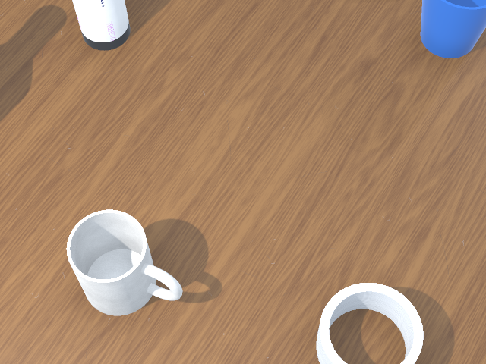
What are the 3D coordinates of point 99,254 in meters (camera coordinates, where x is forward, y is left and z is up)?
(0.843, 0.142, -0.072)

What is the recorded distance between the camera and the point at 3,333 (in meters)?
0.814

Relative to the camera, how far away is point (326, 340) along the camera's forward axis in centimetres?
75.8

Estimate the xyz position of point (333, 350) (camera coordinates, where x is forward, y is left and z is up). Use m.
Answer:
(0.753, -0.081, -0.150)

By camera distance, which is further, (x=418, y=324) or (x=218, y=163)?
(x=218, y=163)

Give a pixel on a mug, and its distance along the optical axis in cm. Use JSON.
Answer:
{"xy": [112, 256], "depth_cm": 84.6}

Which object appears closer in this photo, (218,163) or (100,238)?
(100,238)

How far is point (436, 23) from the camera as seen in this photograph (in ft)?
2.991

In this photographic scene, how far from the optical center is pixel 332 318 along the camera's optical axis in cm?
79.3

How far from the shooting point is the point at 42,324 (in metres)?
0.818

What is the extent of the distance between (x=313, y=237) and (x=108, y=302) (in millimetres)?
215

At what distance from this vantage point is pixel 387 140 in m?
0.911

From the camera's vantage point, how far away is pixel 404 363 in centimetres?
74.7

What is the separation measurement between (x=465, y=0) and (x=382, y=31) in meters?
0.099

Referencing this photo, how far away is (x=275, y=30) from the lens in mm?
982

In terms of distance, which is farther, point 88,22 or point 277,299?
point 88,22

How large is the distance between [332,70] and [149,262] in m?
0.324
